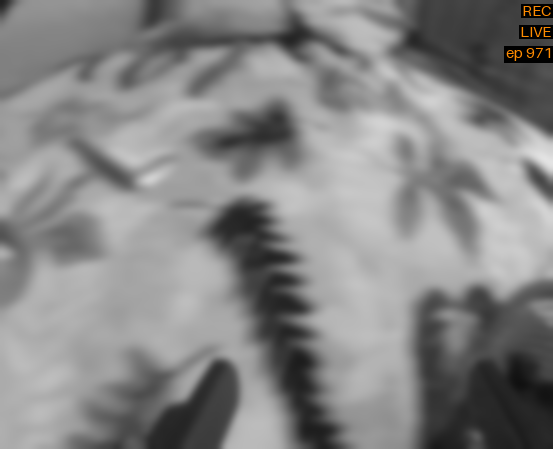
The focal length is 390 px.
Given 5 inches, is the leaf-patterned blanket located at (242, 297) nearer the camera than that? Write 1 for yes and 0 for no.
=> 0
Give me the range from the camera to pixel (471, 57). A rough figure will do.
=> roughly 24 inches
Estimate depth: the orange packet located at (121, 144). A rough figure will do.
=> roughly 13 inches
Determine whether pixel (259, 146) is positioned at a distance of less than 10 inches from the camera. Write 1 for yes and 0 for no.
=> 0
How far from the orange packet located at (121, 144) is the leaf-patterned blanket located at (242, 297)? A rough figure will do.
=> roughly 7 inches
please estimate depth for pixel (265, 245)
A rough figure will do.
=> roughly 11 inches
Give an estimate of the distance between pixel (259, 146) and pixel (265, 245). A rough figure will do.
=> roughly 5 inches
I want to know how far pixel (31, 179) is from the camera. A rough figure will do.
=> roughly 13 inches
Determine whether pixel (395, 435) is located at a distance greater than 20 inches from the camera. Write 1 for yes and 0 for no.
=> 0
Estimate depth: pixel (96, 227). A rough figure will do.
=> roughly 11 inches
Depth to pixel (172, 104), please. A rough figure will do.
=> roughly 17 inches
